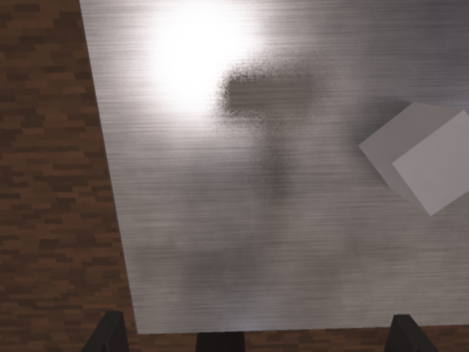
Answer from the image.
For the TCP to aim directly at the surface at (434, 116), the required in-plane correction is 0.09 m right and 0.08 m up.
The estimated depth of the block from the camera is 0.14 m.
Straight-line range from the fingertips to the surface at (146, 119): 0.13 m.
